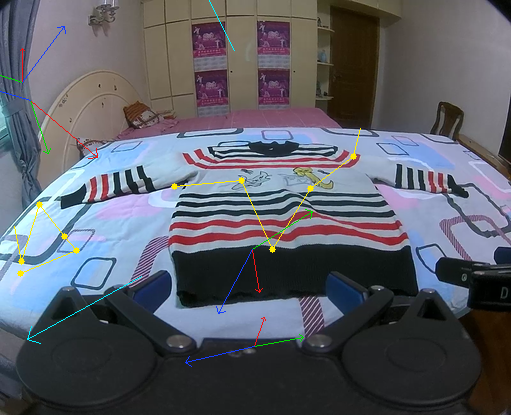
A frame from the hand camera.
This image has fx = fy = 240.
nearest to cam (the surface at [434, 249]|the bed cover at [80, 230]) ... The surface at [434, 249].
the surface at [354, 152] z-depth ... 72cm.
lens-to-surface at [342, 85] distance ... 303cm.
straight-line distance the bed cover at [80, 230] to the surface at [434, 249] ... 70cm.
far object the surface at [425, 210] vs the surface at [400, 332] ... The surface at [425, 210].
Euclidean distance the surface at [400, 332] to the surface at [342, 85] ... 385cm.
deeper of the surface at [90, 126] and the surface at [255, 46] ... The surface at [255, 46].
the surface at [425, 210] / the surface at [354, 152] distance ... 35cm.
